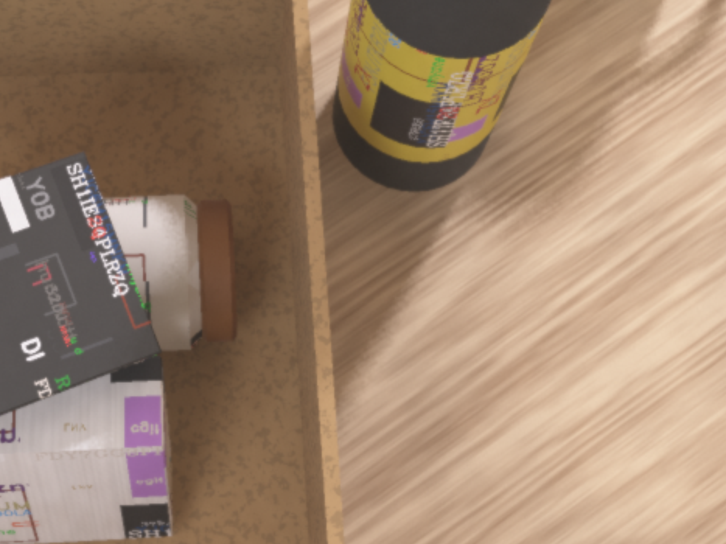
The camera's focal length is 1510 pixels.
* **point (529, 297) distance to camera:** 0.704 meters
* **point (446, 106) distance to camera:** 0.614 meters
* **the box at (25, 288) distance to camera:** 0.559 meters
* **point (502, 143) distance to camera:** 0.725 meters
